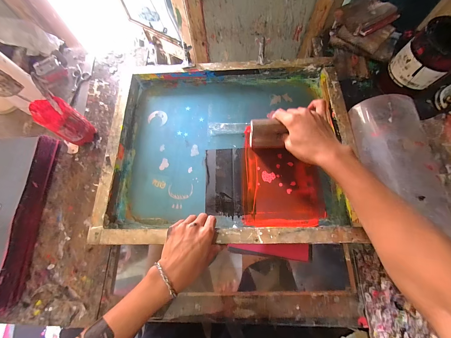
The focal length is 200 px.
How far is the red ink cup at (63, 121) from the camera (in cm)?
45.6
